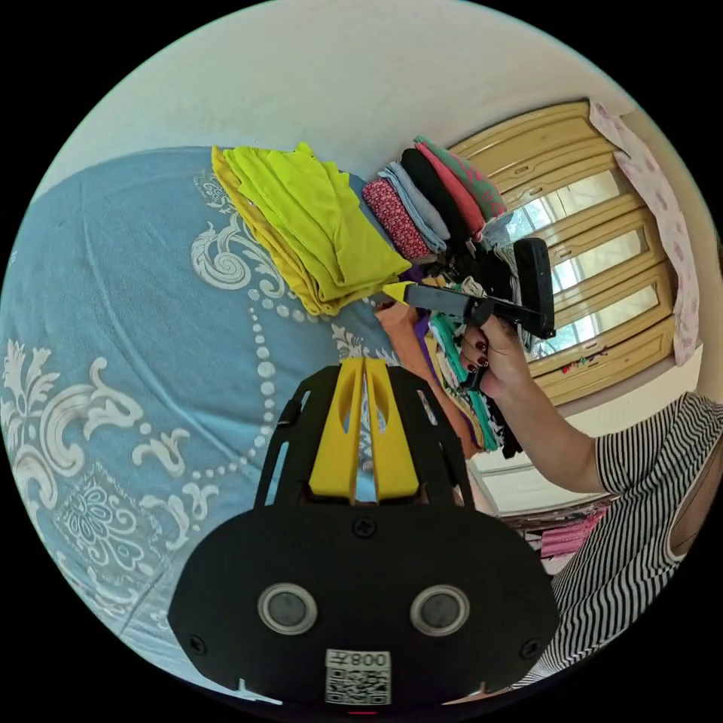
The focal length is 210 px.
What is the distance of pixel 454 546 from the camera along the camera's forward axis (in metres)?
0.041

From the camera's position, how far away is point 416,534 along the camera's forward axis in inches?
1.76

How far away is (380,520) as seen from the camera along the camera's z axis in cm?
4.8

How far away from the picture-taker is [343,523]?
0.156ft

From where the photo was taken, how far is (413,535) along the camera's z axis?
1.75 inches

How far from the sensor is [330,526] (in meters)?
0.047

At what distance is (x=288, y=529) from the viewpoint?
0.148ft
